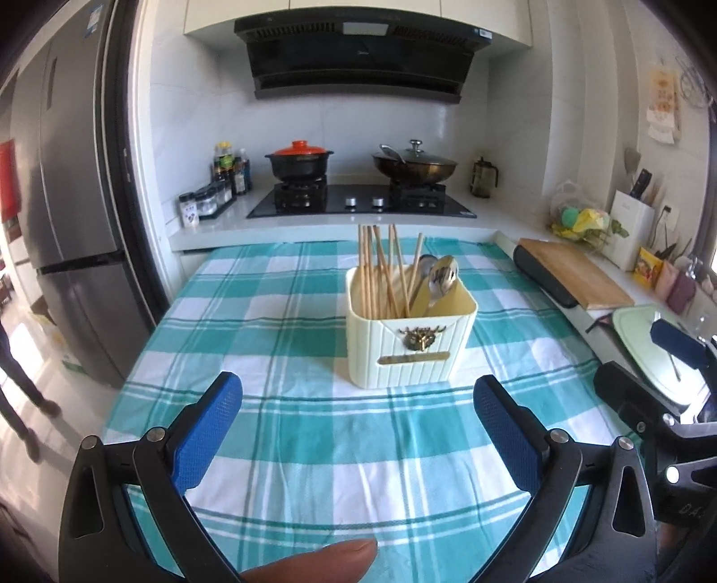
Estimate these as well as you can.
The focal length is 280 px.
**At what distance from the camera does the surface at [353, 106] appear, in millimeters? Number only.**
1015

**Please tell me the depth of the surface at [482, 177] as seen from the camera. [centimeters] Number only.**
109.7

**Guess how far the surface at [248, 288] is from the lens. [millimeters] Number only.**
573

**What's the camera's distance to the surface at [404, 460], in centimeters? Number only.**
27.9

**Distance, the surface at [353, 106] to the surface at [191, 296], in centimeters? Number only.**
102.4

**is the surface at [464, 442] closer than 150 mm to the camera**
No.

